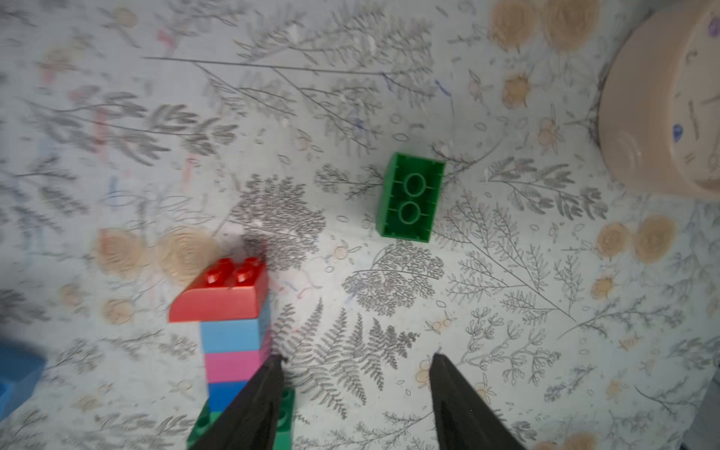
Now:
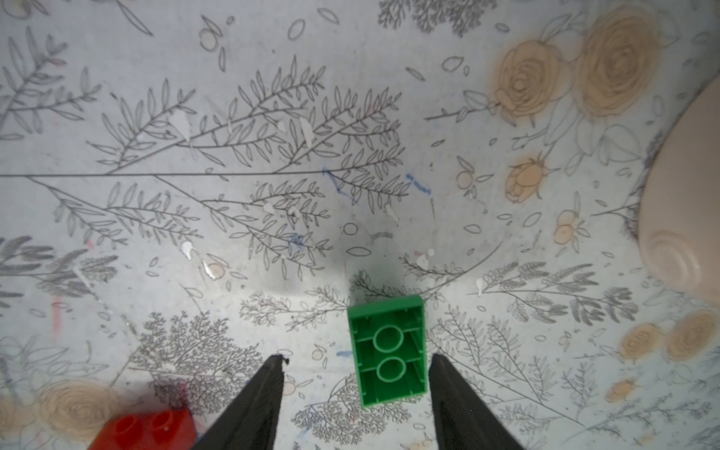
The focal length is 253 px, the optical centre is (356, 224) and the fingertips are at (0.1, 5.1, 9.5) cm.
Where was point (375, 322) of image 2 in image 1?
[408, 168]
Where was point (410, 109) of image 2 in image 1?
[438, 34]
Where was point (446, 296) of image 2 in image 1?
[462, 181]
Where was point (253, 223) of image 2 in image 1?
[331, 108]
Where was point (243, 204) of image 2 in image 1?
[326, 93]
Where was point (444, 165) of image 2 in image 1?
[460, 75]
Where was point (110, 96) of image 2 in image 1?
[254, 12]
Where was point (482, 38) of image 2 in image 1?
out of view
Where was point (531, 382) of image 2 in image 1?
[529, 269]
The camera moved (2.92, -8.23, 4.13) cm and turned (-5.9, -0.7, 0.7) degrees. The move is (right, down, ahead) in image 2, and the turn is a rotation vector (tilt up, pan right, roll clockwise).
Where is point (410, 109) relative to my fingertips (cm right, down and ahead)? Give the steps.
Match in image 1: (438, 34)
Lens distortion: small, but non-square pixels can throw off triangulation
Depth ≈ 10.3 cm
Right of the camera ≈ 2.2 cm
Down from the camera ≈ -4.4 cm
Offset = (right, down, depth) - fingertips = (2.2, -4.4, 10.3) - (0.1, 5.1, 9.5) = (2.1, -9.5, 0.8) cm
If I closed now, would that point be between the fingertips? no
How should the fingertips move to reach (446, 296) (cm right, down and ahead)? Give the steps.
Match in image 1: (462, 181)
Lens distortion: small
With the camera's turn undone = (462, 181) rotated by (5.9, 0.7, -0.7) degrees = (468, 152)
Disparity in y = 152 - 296 = -144 px
Pixels from centre = 152 - 224 = -72 px
Depth = (focal length * move down - pixels from centre * move ahead) / disparity = (253 * (-8.23) - (-72) * 4.13) / (-144) = (-2082.19 - (-297.36)) / (-144) = -1784.83 / (-144) = 12.4 cm
Right of the camera ≈ 4.4 cm
Down from the camera ≈ 3.3 cm
Offset = (right, down, depth) - fingertips = (4.4, 3.3, 12.4) - (0.1, 5.1, 9.5) = (4.3, -1.8, 2.9) cm
If I closed now, would that point be between the fingertips? no
